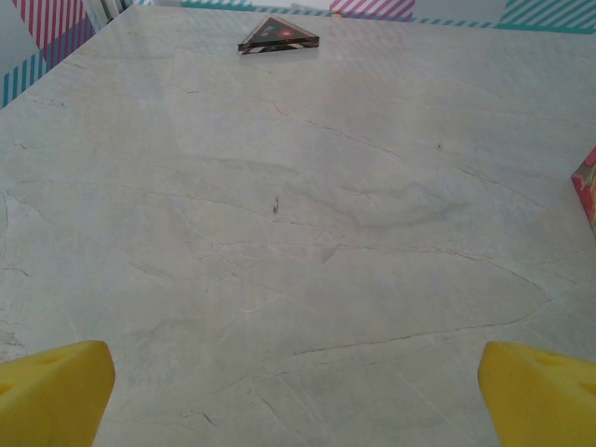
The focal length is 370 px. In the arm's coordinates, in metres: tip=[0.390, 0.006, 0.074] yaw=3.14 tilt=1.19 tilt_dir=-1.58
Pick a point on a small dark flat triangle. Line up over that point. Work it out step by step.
Small dark flat triangle: pixel (277, 34)
Where the gripper would land: (294, 420)
Gap right in the image ≈ -0.010 m
Gap up in the image ≈ 0.303 m
Image right, in the arm's axes = (cos(yaw), sin(yaw)) = (cos(3.14), sin(3.14)) = (-1.000, 0.002)
Image up, in the arm's axes = (-sin(yaw), cos(yaw)) = (-0.002, -1.000)
Move = gap right × image right + gap up × image up = -0.010 × (-1.000, 0.002) + 0.303 × (-0.002, -1.000) = (0.009, -0.303) m
Target = tip + move = (0.390, 0.006) + (0.009, -0.303) = (0.399, -0.297) m
Distance to move = √(0.009² + (-0.303)²) = 0.303 m
Already lined up (within 0.02 m)? 0.303 ≥ 0.02, so no
